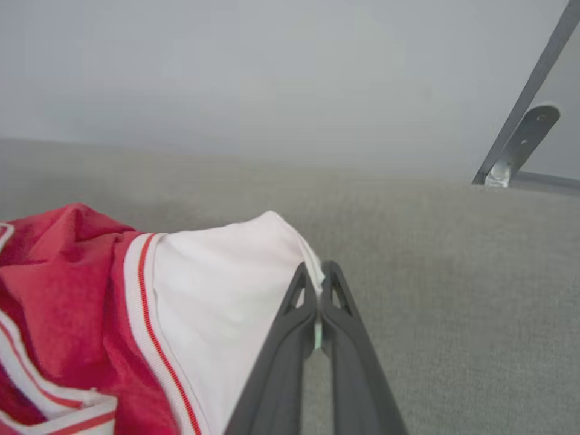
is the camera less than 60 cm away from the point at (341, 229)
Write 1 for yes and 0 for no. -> 1
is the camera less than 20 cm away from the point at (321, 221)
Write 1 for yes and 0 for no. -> 0
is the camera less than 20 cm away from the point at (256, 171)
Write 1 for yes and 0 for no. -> 0
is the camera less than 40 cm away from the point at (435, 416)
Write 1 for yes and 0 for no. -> 1
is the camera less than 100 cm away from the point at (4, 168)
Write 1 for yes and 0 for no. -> 1
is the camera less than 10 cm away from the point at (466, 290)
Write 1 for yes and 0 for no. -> 0
